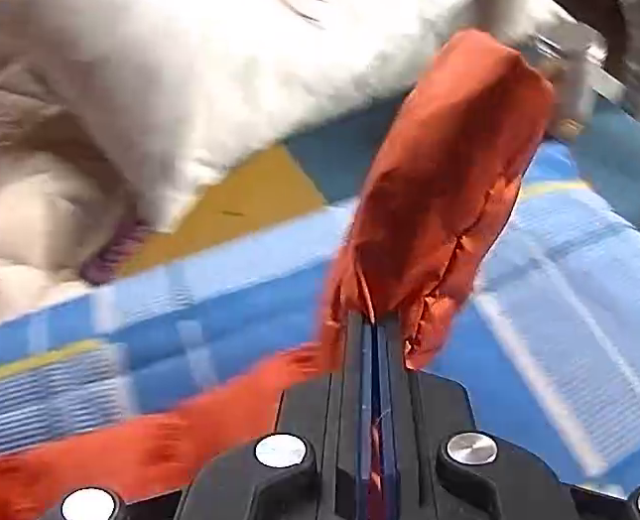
> If I'm looking through this camera, how far away is the spot at pixel 108,202 (millimetres)? Tell me briefly.
478 mm.
> Need to know the nearer one: the spot at pixel 231,160 or the spot at pixel 516,312. Tell me briefly.
Going with the spot at pixel 516,312.
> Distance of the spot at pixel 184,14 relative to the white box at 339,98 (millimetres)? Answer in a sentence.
There isn't a white box in this view.
> Locate a white pillow and estimate the distance from the camera (millimetres).
272,13, 463 mm
